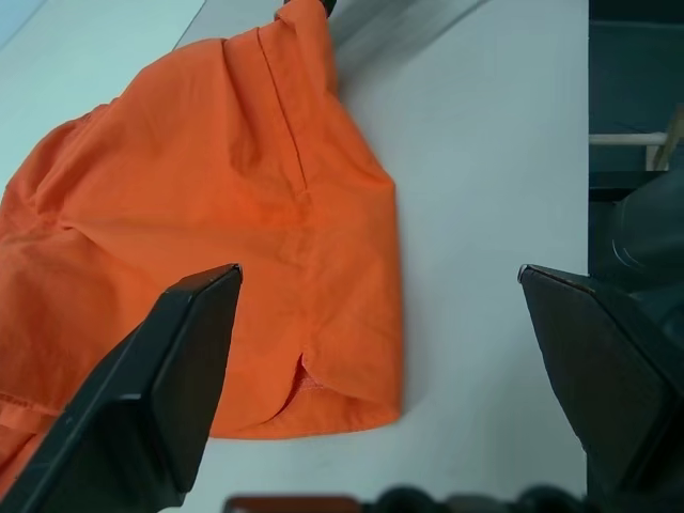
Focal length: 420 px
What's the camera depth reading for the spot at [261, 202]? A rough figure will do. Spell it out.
Twenty-seven centimetres.
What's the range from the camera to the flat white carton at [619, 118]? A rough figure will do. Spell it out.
Not in this picture.
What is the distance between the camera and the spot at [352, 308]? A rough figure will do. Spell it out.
Nineteen centimetres.
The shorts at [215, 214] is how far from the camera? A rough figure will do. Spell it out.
Twenty-eight centimetres.
